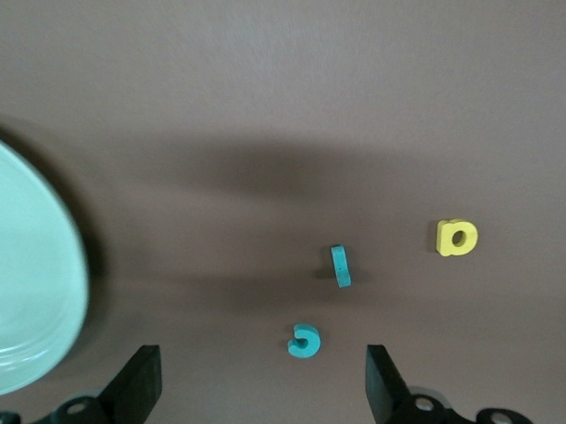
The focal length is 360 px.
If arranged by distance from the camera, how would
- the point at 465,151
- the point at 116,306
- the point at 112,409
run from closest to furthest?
the point at 112,409 < the point at 465,151 < the point at 116,306

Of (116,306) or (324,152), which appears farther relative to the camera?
(116,306)

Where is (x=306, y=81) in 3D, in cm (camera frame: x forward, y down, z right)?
(21.3, -7.8, 1.4)

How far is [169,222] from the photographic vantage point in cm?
23.6

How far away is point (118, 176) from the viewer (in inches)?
8.91

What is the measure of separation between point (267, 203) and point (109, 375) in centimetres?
18.0

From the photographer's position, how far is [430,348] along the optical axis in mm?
270

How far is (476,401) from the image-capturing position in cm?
28.6

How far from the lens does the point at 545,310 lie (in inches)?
10.35

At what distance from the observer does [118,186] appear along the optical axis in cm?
22.8

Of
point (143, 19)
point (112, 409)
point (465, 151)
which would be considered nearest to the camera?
point (112, 409)

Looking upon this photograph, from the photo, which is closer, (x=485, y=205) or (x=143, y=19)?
(x=143, y=19)

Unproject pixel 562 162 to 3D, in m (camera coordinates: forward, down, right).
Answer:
(0.231, -0.032, 0.183)

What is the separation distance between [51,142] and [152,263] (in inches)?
3.81

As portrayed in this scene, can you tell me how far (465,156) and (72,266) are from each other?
25.7cm

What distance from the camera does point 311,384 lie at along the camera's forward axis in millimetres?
276

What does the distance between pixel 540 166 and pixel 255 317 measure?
21.8cm

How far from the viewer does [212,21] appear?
0.667 feet

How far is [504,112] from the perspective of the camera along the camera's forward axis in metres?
0.22

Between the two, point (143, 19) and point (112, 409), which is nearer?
point (112, 409)

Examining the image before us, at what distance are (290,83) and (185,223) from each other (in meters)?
0.11

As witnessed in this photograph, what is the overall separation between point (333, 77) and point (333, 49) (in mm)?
15

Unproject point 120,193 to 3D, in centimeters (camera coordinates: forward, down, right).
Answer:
(22.9, -1.2, -10.3)
